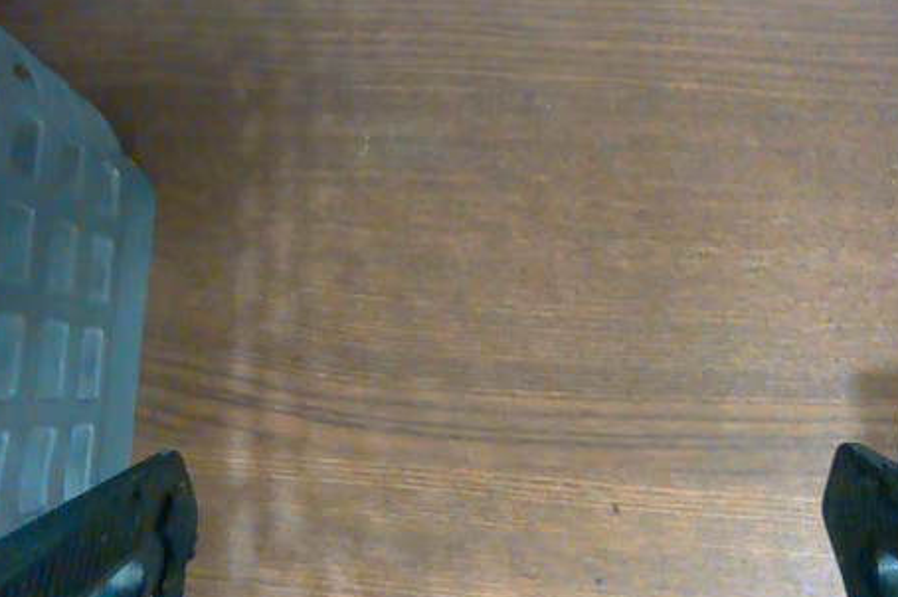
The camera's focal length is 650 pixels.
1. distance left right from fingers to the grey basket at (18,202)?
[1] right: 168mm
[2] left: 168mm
2
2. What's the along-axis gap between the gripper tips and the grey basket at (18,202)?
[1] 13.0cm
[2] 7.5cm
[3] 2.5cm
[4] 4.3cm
1
